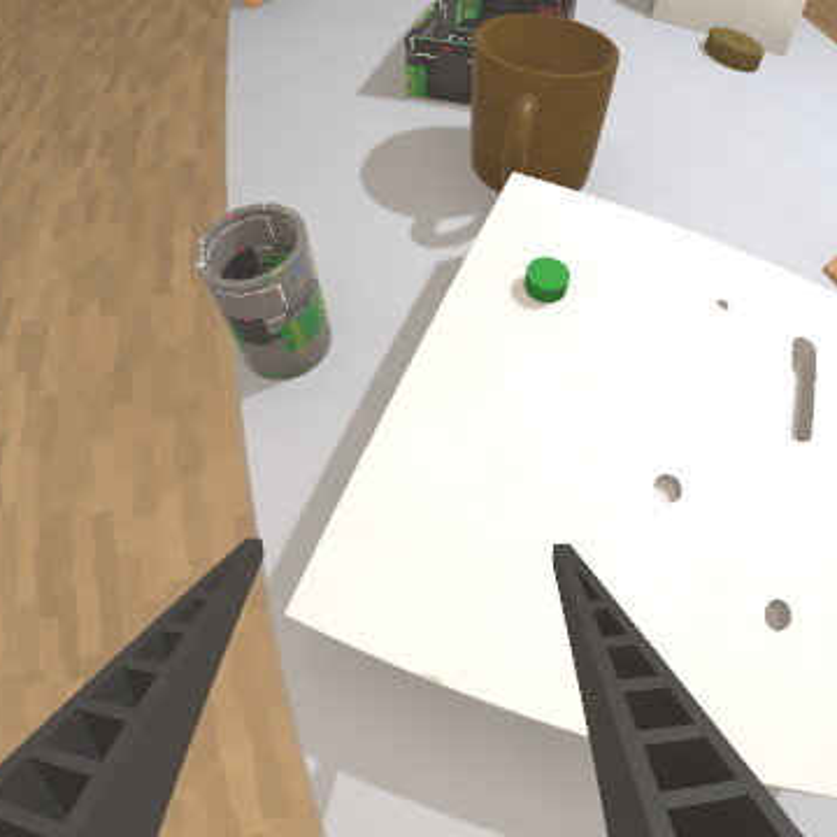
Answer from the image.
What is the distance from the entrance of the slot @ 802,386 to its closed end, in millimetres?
13
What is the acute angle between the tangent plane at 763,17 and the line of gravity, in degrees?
0
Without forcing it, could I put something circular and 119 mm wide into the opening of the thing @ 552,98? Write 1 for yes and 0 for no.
0
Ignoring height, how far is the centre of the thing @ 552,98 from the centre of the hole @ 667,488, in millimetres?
226
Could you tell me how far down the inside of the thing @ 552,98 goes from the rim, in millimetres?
82
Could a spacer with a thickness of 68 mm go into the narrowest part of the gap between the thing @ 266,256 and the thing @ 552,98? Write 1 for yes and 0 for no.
1
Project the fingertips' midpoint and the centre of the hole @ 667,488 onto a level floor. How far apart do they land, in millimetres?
88
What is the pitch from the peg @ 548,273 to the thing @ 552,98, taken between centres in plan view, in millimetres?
143
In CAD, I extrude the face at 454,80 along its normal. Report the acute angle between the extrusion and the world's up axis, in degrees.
90
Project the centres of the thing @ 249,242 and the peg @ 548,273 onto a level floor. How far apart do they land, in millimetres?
114
